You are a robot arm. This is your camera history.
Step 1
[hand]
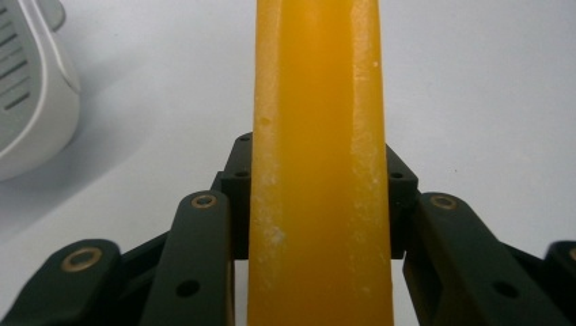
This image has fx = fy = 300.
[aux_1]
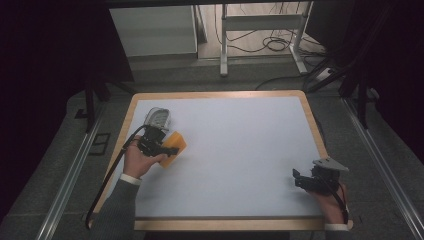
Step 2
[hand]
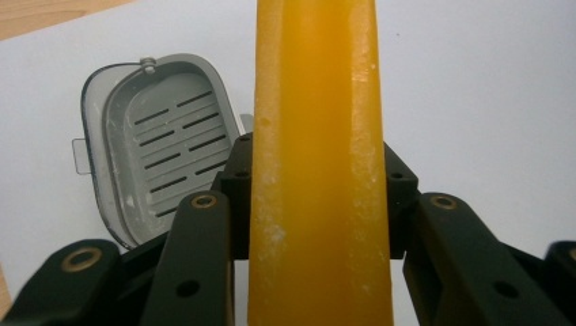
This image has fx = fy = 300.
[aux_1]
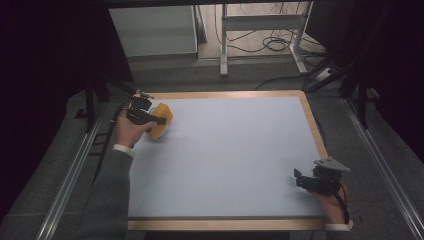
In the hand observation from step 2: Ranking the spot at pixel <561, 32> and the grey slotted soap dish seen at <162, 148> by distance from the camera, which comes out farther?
Probably the spot at pixel <561, 32>.
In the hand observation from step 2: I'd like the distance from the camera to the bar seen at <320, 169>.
It's 7.3 centimetres away.
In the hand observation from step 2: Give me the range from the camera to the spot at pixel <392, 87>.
26.5 centimetres or so.
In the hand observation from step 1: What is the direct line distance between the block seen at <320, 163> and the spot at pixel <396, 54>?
My estimate is 18.0 centimetres.
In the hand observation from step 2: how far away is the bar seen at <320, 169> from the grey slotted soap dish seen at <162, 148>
I get 14.7 centimetres.
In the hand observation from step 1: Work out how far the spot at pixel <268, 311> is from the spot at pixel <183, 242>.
They're about 2.6 centimetres apart.
